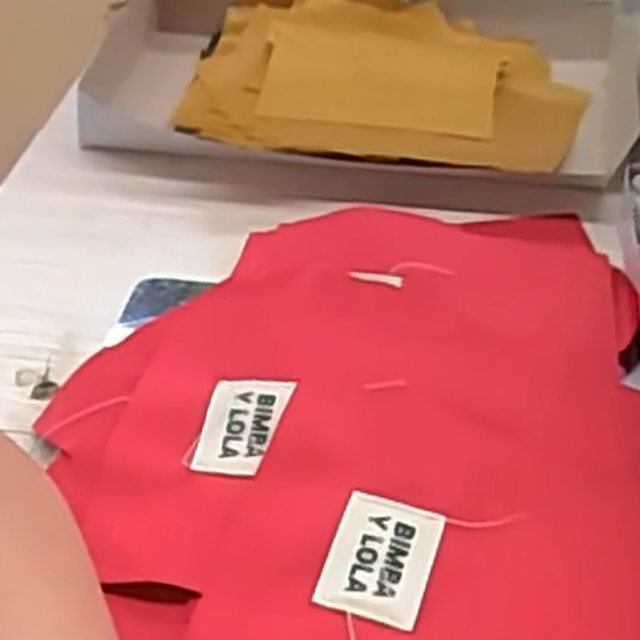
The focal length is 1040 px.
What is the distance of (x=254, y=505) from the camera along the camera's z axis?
0.374 metres

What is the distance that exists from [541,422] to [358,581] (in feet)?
0.353

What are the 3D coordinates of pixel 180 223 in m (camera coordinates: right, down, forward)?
(-0.077, -0.053, 0.576)

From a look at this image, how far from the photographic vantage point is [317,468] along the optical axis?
1.264 ft

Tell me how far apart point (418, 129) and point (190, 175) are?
13.8 cm

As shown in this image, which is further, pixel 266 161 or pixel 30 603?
pixel 266 161

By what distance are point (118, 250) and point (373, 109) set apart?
188 millimetres

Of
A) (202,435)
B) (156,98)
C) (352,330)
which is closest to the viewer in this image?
(202,435)

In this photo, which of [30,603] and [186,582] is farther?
[186,582]

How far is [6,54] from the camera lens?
82.7 centimetres

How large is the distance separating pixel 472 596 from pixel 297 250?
8.42 inches

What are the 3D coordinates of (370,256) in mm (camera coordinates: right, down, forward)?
(23, -30, 496)

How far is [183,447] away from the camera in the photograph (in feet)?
1.308

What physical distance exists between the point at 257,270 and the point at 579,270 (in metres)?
0.157

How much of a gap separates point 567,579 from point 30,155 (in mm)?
399

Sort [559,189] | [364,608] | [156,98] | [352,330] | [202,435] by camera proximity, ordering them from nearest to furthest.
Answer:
[364,608] < [202,435] < [352,330] < [559,189] < [156,98]

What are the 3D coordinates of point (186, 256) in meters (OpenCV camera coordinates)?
(-0.069, -0.033, 0.542)

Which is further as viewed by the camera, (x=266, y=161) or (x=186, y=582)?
(x=266, y=161)

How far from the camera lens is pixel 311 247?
1.688 feet

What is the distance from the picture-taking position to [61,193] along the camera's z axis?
1.937 feet

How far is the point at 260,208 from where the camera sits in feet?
1.889

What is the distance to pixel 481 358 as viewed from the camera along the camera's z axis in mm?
447

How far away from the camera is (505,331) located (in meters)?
0.465
